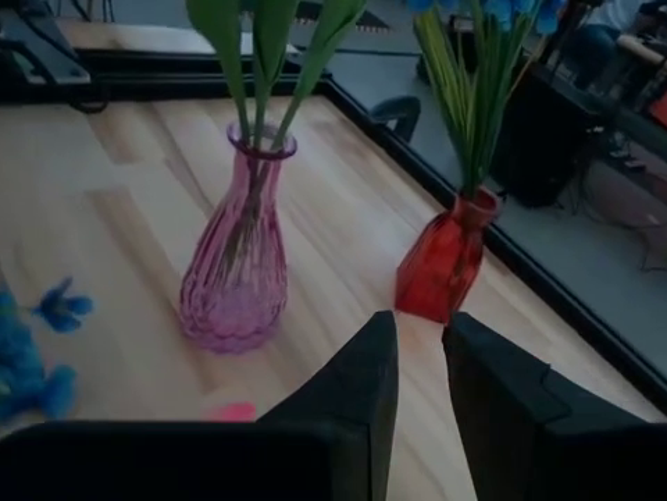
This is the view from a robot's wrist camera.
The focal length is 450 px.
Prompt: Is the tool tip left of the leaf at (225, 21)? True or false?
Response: false

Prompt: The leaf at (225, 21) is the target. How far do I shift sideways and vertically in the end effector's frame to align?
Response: 68 millimetres to the left / 77 millimetres up

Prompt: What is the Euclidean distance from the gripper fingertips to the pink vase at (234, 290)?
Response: 192 millimetres

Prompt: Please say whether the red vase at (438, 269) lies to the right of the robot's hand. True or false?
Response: true

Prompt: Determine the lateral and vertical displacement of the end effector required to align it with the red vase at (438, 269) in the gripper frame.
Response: 32 millimetres to the right / 79 millimetres down

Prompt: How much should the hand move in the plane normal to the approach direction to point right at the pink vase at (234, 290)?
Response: 100 millimetres to the left / 61 millimetres down

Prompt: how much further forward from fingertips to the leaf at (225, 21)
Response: 88 millimetres

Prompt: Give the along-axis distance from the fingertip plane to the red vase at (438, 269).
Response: 226 millimetres

